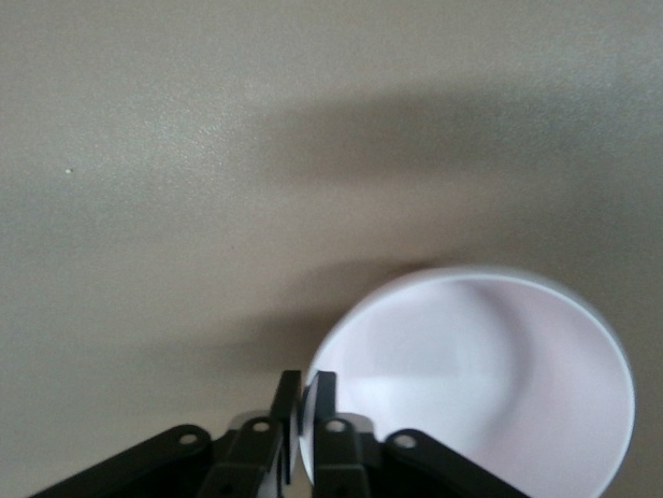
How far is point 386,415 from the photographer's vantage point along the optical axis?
0.192 meters

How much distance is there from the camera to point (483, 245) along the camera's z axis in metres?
0.174

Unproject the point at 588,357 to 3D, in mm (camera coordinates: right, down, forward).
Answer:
(101, 43, 161)

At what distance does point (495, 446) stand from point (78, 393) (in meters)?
0.194

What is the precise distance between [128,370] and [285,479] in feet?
0.334

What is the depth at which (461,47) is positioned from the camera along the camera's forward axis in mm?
157

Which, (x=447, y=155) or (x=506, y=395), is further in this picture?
(x=506, y=395)

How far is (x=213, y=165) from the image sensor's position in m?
0.169

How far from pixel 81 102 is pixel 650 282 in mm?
247

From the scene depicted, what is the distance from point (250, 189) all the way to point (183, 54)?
2.23 inches

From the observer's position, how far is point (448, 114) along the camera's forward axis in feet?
0.535

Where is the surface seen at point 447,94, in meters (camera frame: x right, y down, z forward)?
(0.045, -0.060, 0.161)

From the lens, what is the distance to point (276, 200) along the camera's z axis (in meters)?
0.171

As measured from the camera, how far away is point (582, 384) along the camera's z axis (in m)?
0.165

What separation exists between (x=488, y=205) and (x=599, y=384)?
8.2 cm

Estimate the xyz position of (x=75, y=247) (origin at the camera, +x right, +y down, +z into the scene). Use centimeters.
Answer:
(-10.9, 0.0, 17.7)

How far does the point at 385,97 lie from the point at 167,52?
0.280 ft

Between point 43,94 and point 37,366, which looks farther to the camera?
point 37,366

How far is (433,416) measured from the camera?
7.59 inches

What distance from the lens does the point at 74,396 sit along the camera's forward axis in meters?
0.193
